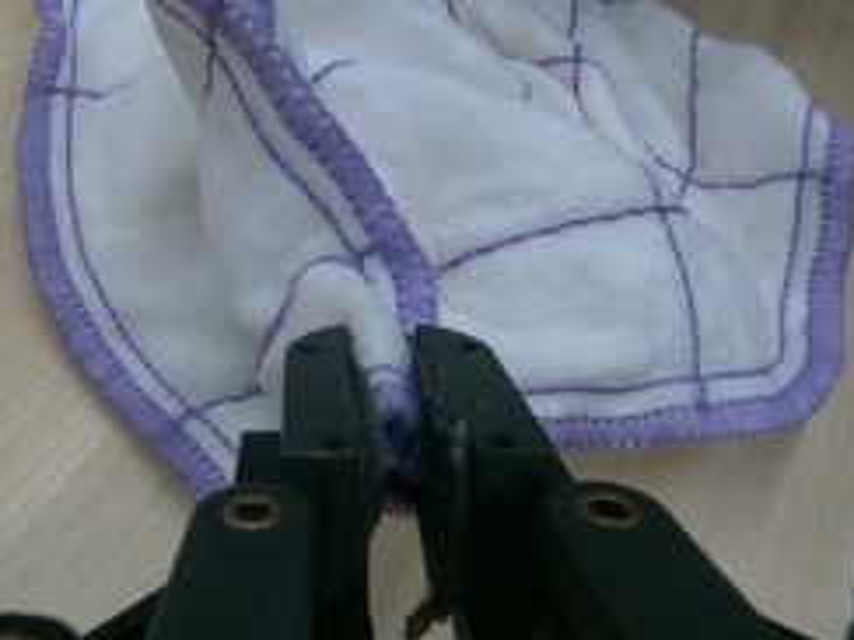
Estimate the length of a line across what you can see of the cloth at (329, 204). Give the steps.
Physical span ≈ 20.0 cm
Edges: (26, 204), (852, 204)
Apparent span = 852 - 26 = 826 px
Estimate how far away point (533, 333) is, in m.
0.146
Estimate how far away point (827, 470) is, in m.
0.167
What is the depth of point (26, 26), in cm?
19.5
